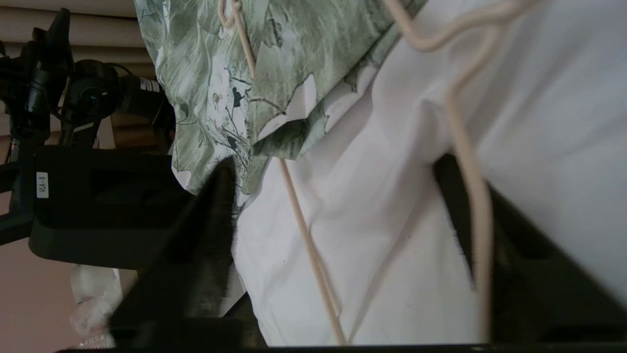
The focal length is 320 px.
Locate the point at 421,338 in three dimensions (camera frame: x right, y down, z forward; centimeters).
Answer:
(3.6, 5.4, 10.7)

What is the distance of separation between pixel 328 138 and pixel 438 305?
79 millimetres

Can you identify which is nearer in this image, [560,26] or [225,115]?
[560,26]

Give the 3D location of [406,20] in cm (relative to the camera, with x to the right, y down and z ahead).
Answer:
(2.5, -4.4, 8.9)

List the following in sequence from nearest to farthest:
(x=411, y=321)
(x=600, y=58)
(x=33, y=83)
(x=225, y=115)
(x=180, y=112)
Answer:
(x=600, y=58) → (x=411, y=321) → (x=225, y=115) → (x=180, y=112) → (x=33, y=83)

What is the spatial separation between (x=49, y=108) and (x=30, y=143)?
81 mm

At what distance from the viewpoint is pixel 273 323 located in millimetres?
246

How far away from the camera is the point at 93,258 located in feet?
1.29

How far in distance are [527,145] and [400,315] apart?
0.07 m

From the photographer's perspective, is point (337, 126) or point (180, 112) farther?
point (180, 112)

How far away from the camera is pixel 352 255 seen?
137 millimetres

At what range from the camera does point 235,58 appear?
21.4 centimetres

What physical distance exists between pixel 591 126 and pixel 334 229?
0.334 feet

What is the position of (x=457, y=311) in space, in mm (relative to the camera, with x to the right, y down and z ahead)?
(42, 39, 93)

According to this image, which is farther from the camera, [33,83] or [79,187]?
[33,83]

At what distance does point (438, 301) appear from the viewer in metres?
0.10

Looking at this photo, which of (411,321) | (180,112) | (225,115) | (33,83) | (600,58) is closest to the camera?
(600,58)

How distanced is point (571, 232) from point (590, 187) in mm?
11

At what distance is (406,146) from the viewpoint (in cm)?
10.2

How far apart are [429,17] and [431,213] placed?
0.06m

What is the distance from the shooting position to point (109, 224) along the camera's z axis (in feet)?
1.23

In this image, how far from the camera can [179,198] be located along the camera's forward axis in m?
0.47

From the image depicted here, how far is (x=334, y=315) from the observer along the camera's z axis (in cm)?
15.5
